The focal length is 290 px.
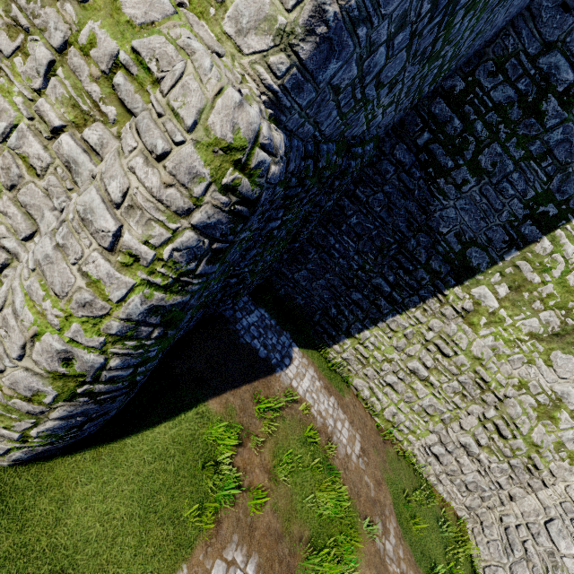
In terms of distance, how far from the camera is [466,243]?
1023cm

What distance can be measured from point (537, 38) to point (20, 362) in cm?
1386

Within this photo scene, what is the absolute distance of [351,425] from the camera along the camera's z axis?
10.1 m

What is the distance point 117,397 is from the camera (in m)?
4.18

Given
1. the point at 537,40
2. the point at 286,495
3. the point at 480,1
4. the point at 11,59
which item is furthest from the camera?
the point at 537,40

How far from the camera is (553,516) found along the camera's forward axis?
11.0 meters

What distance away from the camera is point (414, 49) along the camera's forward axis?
15.7 feet

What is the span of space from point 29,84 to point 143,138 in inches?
66.4

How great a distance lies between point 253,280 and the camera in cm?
809

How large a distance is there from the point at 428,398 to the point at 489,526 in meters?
6.26

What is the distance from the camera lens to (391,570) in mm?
7648

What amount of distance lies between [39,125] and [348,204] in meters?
8.68

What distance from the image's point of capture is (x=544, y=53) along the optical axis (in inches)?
325

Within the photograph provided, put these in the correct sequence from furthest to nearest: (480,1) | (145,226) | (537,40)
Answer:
(537,40)
(480,1)
(145,226)

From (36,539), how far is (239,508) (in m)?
3.31

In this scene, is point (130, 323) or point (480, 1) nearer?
point (130, 323)

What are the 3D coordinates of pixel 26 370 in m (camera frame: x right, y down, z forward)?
(-2.97, 0.96, 3.27)

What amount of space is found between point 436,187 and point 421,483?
11365 millimetres

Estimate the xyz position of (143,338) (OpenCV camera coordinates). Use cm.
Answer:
(-181, 65, 360)

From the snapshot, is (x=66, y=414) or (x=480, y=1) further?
(x=480, y=1)

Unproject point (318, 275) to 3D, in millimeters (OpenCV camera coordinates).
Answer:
(1232, -434, 11109)

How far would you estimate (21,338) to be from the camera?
3166 mm

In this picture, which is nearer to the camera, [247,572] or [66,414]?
[66,414]
